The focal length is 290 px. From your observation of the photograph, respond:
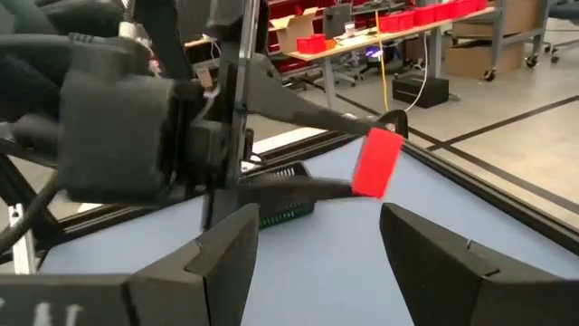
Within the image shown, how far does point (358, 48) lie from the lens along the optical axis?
2275 millimetres

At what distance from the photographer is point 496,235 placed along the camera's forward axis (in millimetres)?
365

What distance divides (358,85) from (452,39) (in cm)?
116.6

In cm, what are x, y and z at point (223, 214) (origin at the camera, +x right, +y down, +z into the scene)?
(-3.4, 2.5, 15.1)

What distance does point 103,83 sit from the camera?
9.6 cm

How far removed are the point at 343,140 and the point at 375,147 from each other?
0.524 m

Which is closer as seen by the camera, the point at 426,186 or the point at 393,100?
the point at 426,186

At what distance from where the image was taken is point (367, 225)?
16.87 inches

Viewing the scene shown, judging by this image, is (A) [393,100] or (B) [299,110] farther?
(A) [393,100]

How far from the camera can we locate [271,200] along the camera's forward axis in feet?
0.491

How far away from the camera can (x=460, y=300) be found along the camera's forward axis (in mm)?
63

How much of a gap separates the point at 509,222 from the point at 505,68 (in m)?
3.465

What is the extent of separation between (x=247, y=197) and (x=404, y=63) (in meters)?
4.101

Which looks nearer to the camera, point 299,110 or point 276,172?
point 299,110

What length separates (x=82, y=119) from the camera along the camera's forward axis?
0.094 meters

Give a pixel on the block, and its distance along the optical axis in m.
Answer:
[375,163], 0.142 m

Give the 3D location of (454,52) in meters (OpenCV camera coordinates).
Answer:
(1.823, -1.247, 3.223)

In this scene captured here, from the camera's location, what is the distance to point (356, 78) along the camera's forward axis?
152.03 inches
